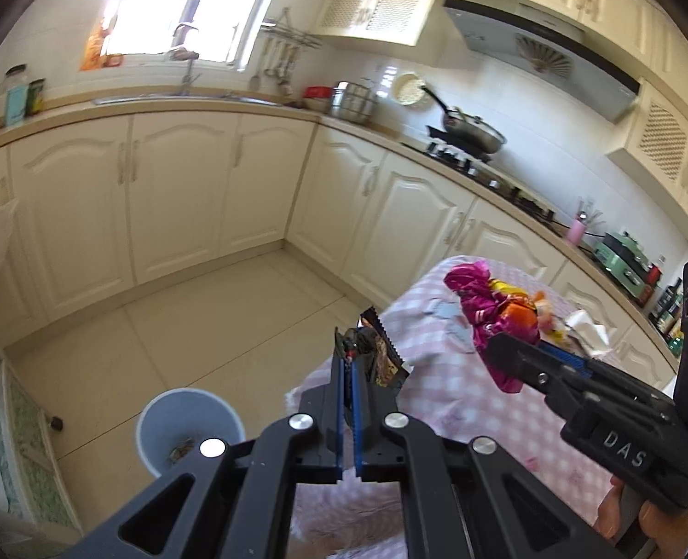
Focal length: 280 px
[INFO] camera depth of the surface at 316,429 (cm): 7.5
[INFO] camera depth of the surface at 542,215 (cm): 102.6
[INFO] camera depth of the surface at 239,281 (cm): 130.5
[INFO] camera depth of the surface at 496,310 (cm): 14.1
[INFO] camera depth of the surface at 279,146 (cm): 114.8
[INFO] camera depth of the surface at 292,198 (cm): 143.6
